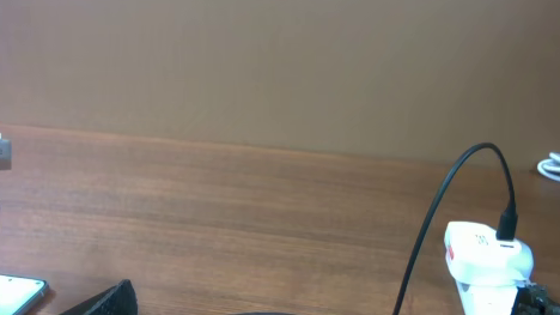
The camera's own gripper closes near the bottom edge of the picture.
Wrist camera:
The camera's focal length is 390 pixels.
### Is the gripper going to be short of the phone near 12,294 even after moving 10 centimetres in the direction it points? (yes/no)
Yes.

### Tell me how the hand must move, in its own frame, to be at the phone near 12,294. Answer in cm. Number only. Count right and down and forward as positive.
[-25.8, 15.8, 17.0]

